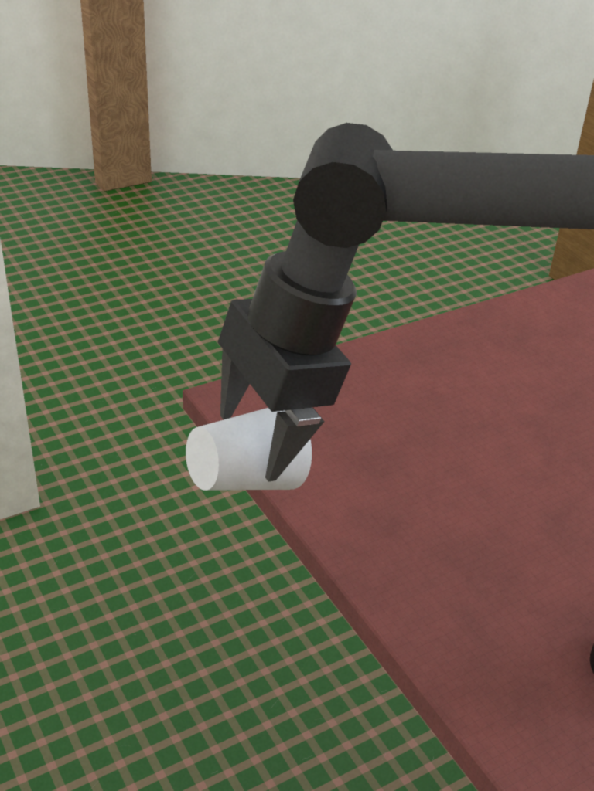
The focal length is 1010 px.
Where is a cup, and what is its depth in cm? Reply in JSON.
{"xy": [240, 455], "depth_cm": 75.9}
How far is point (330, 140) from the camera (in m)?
0.657
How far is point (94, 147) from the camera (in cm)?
352.6
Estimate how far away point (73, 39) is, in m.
3.439
